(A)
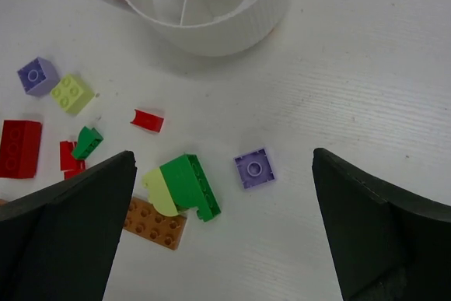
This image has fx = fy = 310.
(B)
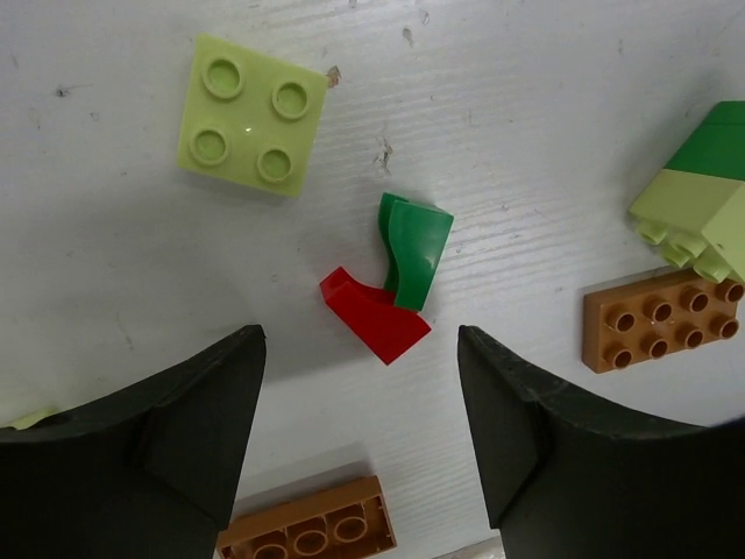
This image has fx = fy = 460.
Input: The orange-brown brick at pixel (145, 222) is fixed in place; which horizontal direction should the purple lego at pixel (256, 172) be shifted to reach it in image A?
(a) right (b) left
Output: (b) left
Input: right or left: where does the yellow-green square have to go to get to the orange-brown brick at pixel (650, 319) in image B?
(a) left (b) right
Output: (b) right
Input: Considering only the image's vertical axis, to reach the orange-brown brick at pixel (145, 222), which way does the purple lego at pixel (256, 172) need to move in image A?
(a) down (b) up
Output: (a) down
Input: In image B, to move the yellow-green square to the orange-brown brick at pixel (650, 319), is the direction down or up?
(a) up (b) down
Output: (b) down
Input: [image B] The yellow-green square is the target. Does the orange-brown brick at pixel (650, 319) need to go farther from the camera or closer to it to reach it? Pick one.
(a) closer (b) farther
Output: (a) closer
